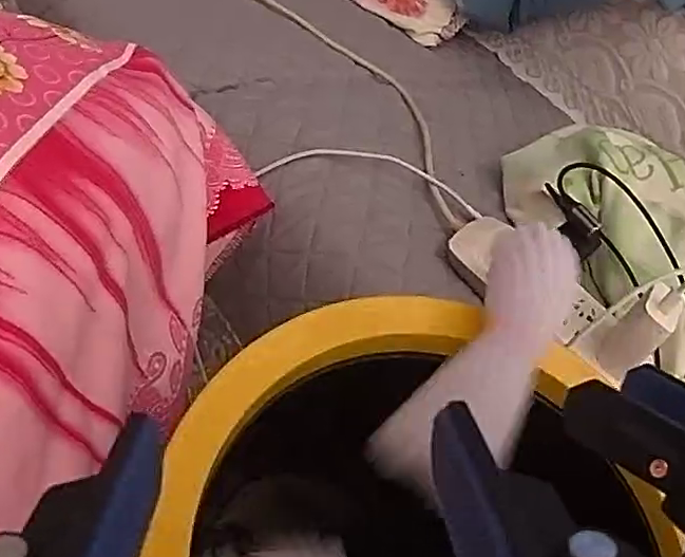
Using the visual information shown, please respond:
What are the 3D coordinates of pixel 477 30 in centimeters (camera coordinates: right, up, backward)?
(21.5, 38.4, -94.8)

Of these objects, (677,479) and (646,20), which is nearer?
(677,479)

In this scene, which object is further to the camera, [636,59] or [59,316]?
[636,59]

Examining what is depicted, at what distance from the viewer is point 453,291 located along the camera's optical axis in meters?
0.488

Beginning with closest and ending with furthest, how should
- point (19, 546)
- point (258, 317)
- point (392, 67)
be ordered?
1. point (19, 546)
2. point (258, 317)
3. point (392, 67)

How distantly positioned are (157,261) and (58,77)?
10.8cm

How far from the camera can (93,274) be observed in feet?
0.827

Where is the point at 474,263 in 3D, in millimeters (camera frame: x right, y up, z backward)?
(101, 11, -491)

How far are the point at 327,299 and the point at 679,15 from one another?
0.672 meters

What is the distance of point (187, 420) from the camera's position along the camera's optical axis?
224mm

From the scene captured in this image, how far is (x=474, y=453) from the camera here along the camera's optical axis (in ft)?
0.351

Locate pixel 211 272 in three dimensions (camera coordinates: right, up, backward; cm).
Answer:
(-8.6, 0.4, -42.1)

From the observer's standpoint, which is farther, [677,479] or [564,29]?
[564,29]

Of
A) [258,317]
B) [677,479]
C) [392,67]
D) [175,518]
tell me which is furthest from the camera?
[392,67]

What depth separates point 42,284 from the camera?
225 mm

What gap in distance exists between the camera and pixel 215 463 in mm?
227

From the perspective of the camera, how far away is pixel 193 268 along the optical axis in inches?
13.28

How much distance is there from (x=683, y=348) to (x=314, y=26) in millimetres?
546

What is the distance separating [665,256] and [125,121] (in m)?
0.429

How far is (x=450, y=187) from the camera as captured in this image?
1.939 ft

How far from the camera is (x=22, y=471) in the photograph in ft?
0.639

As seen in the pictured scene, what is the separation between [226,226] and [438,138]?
309mm

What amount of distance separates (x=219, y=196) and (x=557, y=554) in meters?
0.365
